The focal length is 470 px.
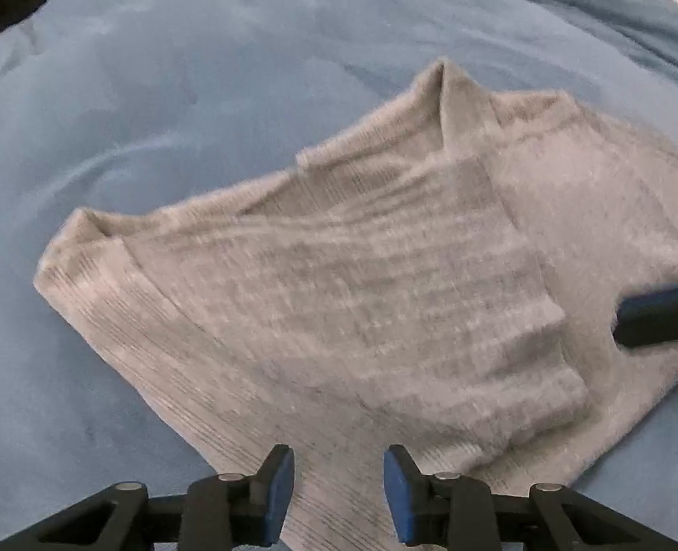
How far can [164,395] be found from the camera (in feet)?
0.559

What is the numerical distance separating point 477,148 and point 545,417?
0.479 ft

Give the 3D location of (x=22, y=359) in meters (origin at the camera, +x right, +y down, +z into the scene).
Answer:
(-0.147, 0.034, 0.179)

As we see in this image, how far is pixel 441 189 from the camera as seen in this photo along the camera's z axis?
22.5 centimetres

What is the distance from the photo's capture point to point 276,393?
176 millimetres

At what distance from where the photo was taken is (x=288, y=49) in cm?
31.2

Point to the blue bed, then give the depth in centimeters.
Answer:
(29,288), 19.9 centimeters

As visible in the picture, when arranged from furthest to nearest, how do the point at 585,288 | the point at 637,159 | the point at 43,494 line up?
the point at 637,159
the point at 585,288
the point at 43,494

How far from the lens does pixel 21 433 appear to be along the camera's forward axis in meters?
0.161

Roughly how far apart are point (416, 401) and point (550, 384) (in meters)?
0.061

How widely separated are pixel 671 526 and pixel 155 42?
463 millimetres

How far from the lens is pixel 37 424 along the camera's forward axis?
0.164 m

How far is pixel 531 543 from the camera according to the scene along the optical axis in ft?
0.252

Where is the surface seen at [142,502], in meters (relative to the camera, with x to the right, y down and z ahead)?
(-0.040, 0.044, 0.080)

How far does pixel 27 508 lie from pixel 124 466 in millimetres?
50

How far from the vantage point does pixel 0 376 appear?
0.566ft

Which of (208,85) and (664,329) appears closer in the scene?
(664,329)

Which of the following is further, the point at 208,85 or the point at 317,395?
the point at 208,85
